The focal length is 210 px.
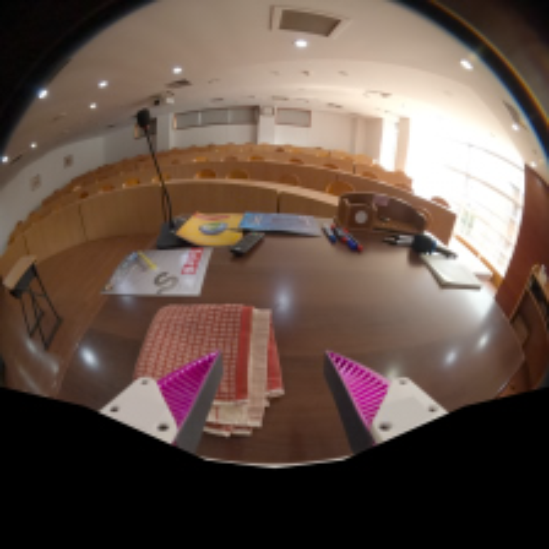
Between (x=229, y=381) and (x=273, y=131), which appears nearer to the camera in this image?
(x=229, y=381)

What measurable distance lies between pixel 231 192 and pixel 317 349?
222.8 cm

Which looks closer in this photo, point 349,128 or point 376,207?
point 376,207

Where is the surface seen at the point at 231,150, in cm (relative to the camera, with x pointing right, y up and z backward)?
(-105.5, 300.0, -454.8)

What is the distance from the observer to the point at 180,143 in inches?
229.29

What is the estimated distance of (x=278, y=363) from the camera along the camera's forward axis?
0.968 ft

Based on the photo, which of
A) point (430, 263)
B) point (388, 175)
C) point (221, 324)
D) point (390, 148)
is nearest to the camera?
point (221, 324)

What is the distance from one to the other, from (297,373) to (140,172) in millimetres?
4555

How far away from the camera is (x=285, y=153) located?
3964mm

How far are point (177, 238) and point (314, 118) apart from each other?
731.7 cm

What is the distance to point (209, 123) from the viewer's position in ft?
18.317

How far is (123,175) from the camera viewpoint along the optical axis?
3.316m

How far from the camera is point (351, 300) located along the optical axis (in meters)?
0.445

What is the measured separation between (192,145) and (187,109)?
1438 millimetres

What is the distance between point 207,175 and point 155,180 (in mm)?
1025

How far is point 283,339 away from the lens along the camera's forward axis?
35.2 centimetres

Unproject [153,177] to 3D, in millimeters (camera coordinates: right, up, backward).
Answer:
(-2297, 1813, -3272)

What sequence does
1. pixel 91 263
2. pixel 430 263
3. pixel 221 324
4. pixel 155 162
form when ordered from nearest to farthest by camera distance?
pixel 221 324, pixel 155 162, pixel 430 263, pixel 91 263

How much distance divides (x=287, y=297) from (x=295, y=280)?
65mm

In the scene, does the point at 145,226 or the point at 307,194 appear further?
the point at 145,226

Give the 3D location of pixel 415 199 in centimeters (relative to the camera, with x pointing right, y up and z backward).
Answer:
(181.7, 95.7, -221.1)

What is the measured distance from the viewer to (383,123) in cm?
461.3

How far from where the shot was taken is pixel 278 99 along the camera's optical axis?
4444mm
